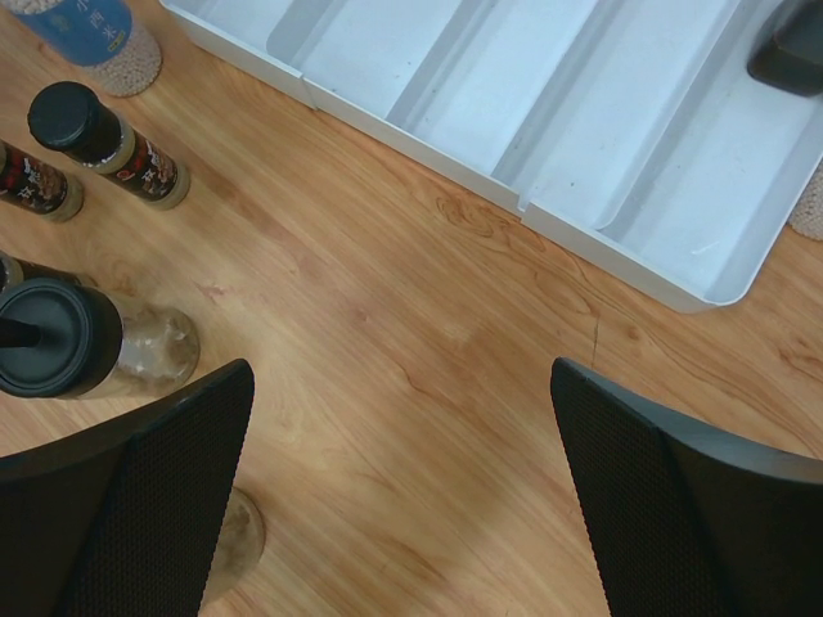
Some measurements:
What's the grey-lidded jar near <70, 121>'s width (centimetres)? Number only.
3.6
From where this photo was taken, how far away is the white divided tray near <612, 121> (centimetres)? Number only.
34.8
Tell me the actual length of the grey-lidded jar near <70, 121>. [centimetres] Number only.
10.7
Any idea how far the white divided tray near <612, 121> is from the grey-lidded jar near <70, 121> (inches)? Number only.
13.4
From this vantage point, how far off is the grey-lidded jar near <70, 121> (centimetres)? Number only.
27.0
